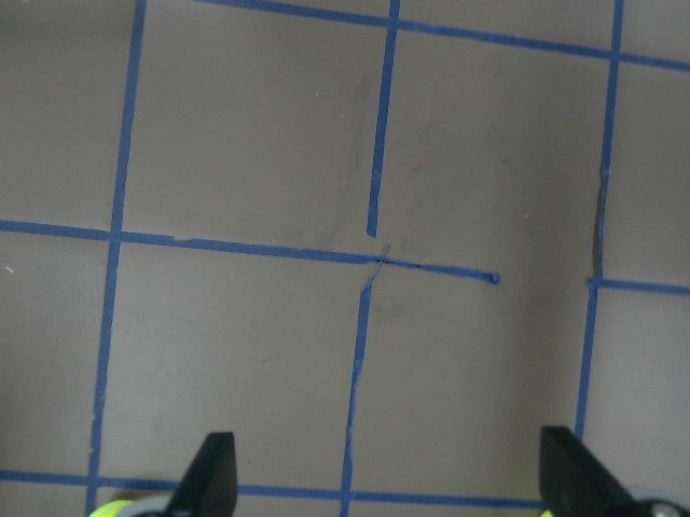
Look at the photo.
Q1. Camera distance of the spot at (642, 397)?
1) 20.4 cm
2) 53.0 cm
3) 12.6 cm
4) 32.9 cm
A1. 2

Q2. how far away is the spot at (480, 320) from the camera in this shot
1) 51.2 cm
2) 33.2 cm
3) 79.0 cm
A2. 1

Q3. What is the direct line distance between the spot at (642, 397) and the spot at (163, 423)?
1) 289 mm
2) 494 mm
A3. 2

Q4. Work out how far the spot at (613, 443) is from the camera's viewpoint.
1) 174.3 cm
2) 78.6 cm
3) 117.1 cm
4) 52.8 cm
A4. 4

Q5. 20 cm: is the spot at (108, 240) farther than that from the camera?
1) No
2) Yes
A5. 2

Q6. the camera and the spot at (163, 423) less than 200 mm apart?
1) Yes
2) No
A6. 2

